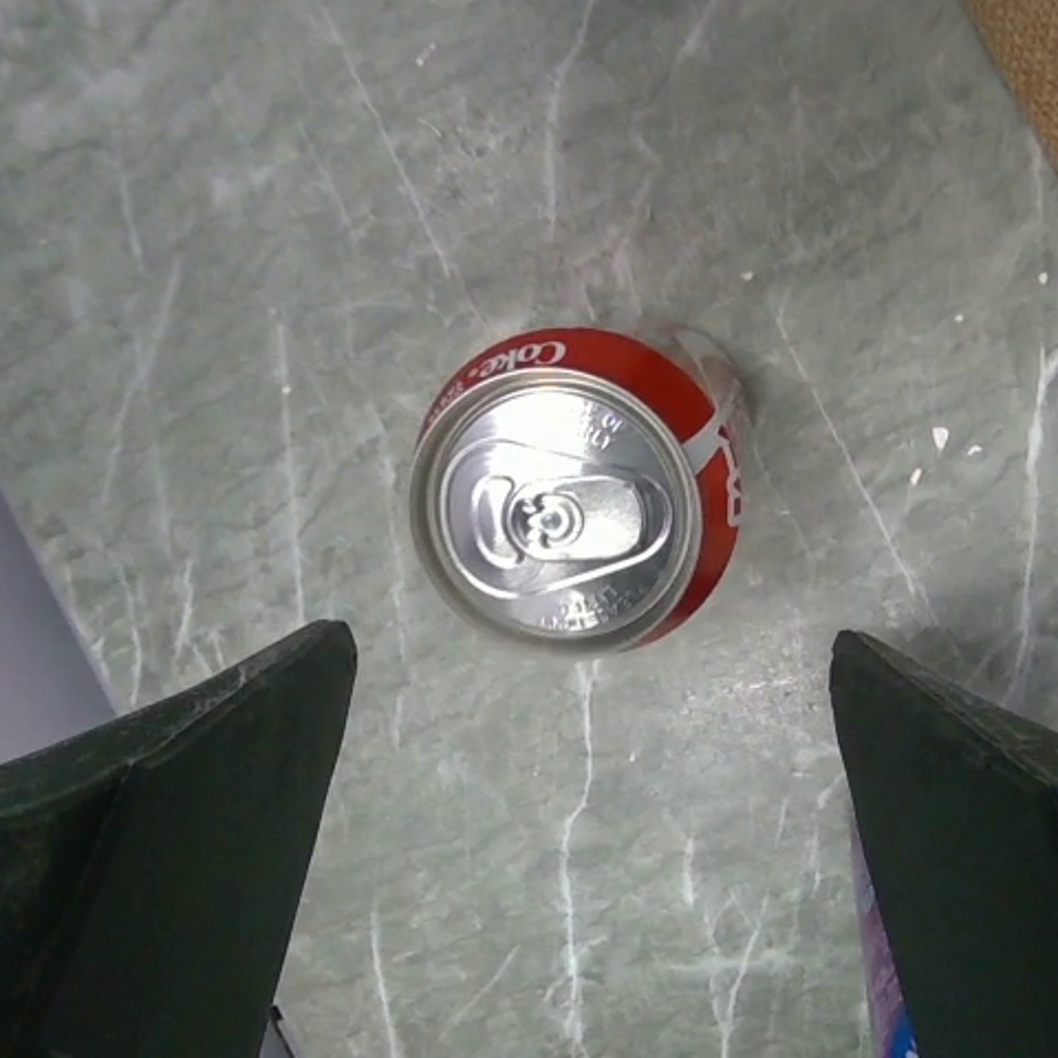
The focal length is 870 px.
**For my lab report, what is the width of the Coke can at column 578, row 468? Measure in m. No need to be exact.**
Approx. 0.06 m

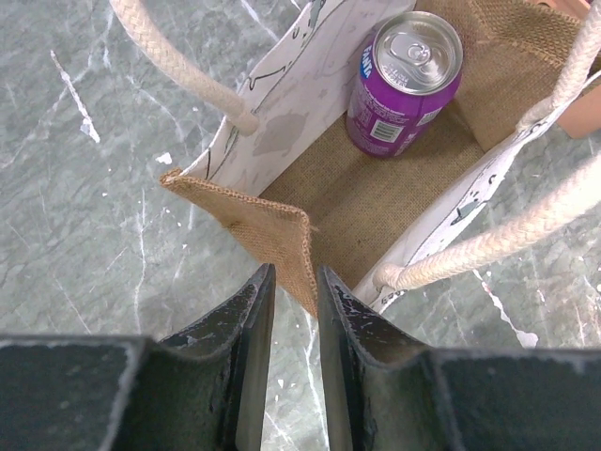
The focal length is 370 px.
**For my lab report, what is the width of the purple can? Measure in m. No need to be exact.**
Approx. 0.06 m

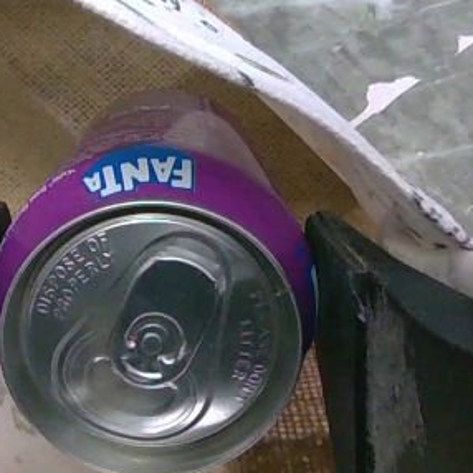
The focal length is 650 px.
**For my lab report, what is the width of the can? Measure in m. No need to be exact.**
Approx. 0.06 m

